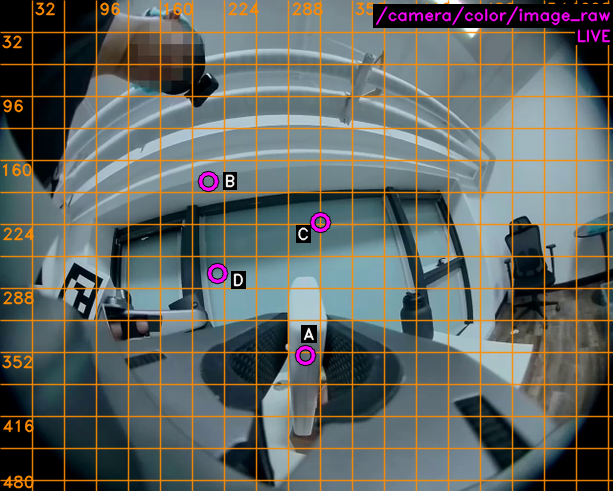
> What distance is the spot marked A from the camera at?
I'd say 3.3 inches.
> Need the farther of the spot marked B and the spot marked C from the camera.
The more distant is the spot marked C.
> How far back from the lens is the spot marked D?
Depth: 35.6 inches.
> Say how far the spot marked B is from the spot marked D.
~23.8 inches
